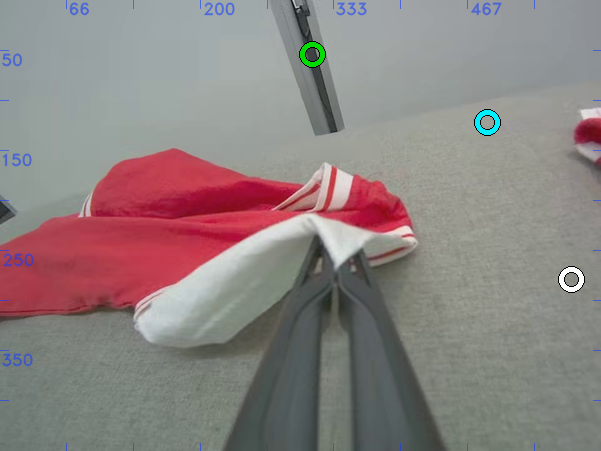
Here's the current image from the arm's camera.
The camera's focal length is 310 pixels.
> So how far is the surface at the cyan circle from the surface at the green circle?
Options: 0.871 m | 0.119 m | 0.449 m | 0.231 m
0.449 m
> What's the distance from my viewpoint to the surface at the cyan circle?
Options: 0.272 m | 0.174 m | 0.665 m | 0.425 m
0.272 m
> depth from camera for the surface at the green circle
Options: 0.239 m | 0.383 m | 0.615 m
0.615 m
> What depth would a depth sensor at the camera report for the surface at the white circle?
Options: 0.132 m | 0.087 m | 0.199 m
0.132 m
